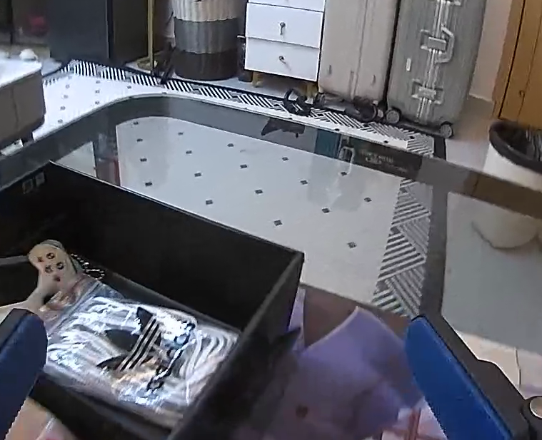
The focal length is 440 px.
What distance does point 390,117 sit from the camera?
176.0 centimetres

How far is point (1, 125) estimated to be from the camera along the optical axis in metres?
0.89

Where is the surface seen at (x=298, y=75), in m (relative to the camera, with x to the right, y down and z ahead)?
(0.127, -0.628, 1.858)

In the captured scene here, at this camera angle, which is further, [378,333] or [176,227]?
[378,333]

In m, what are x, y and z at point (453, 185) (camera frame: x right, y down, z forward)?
(0.204, -0.036, 0.460)

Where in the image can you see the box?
(263,292)

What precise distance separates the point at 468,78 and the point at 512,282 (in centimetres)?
149.9

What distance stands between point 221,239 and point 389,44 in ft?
5.44

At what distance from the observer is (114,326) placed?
8.56 inches

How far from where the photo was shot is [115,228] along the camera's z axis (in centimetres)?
25.1

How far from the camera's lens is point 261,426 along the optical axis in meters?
0.20

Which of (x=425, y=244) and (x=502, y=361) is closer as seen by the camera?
(x=502, y=361)

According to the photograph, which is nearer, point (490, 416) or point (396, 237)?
point (490, 416)

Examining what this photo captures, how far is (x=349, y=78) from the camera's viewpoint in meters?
1.77

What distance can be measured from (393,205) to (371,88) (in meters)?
1.46

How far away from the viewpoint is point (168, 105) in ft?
1.86

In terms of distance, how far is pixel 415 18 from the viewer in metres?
1.52

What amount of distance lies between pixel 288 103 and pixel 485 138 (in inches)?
35.15
